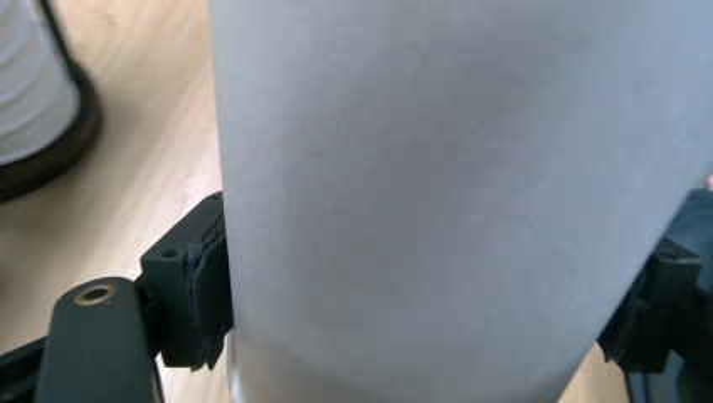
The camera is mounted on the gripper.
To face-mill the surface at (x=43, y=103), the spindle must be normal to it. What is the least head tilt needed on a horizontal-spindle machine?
3°
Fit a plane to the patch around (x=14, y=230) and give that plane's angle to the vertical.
90°
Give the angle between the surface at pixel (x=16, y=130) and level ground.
88°
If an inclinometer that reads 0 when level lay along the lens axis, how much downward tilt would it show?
56°
